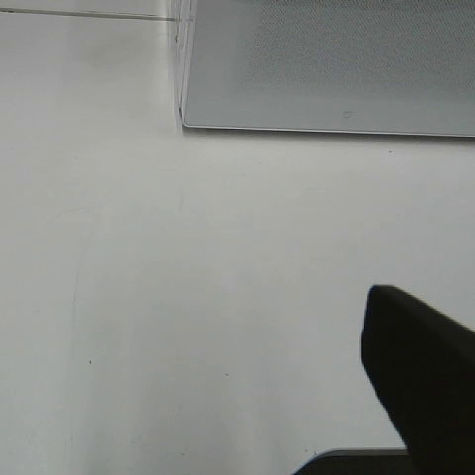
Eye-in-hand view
Test item: indicate whether the microwave located at x=332, y=64 is located left or right of the gripper.
Answer: Right.
you need to point at the microwave located at x=332, y=64 - up or down in your camera picture?
Answer: Up.
From where this photo was taken, how far away is the microwave located at x=332, y=64?
Answer: 19.1 inches.
